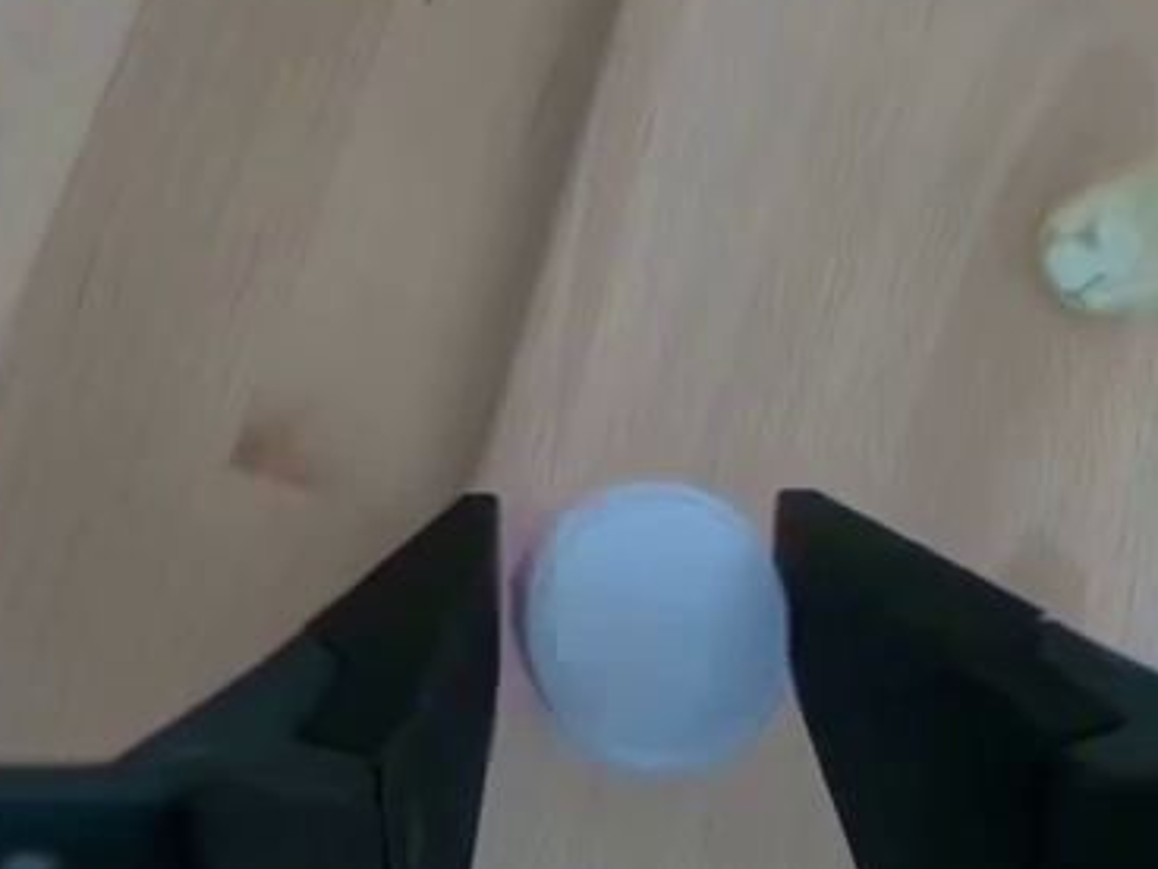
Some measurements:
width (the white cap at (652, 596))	2.4 cm
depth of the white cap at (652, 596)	9.4 cm
